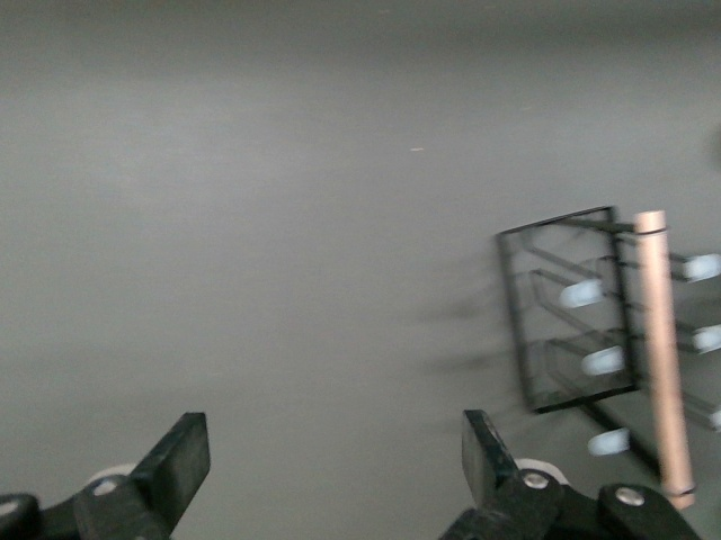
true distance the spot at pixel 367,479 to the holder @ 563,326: 31 cm.
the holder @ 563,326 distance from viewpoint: 52 cm.
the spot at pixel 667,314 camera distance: 34 cm.
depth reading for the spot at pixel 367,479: 54 cm.
